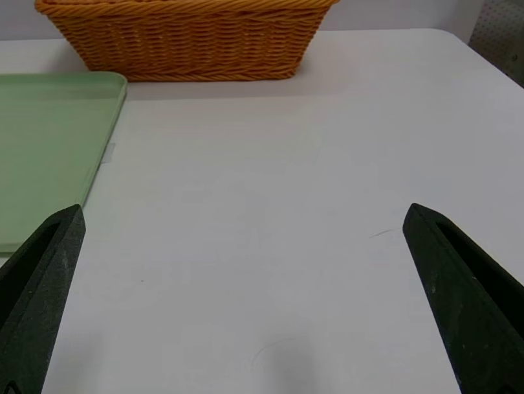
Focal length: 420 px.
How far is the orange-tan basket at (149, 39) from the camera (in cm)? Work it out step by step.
Physical size ≈ 23.9 cm
Edge pixels: (68, 40), (310, 40)
Size in the image = 310 − 68 = 242 px
Depth = focal length × physical size ÷ size in the image = 420 × 23.9 ÷ 242 = 41.5 cm
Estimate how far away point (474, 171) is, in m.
0.317
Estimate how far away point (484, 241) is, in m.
0.262
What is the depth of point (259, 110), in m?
0.400
